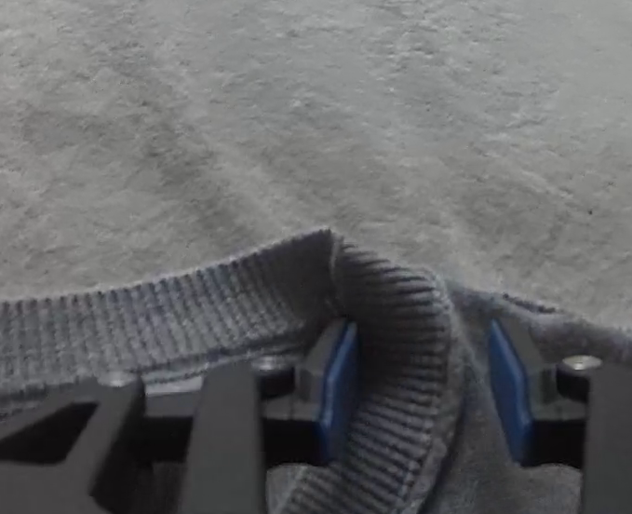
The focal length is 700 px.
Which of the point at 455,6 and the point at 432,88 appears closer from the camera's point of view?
the point at 432,88

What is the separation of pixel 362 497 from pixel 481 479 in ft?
0.093

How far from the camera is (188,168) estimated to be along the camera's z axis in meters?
0.179

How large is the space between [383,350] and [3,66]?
0.410 ft

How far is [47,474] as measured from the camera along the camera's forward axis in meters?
0.072

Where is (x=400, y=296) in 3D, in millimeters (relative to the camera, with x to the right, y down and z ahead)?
(19, 9, 155)

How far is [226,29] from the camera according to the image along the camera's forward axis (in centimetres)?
20.8

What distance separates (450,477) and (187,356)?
0.062 metres

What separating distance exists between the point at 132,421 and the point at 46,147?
9.9 centimetres

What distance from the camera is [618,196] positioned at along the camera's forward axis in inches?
9.23

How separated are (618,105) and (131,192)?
200 mm

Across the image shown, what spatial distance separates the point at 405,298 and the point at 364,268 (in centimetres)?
1.2

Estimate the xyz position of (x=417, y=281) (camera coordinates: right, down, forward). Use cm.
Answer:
(2.3, 0.6, 15.6)

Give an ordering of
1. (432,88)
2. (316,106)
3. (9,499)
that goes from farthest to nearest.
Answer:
1. (432,88)
2. (316,106)
3. (9,499)

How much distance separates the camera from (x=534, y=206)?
21.8 centimetres

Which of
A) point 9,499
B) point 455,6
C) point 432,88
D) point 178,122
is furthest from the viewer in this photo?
point 455,6

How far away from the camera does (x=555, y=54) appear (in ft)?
0.873

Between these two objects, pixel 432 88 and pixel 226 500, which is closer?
pixel 226 500

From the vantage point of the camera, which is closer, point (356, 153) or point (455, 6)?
point (356, 153)

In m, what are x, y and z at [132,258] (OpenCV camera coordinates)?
(-0.043, 0.001, 0.160)

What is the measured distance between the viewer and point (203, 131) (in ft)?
0.608

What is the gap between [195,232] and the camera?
0.556 feet

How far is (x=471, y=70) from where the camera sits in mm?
241
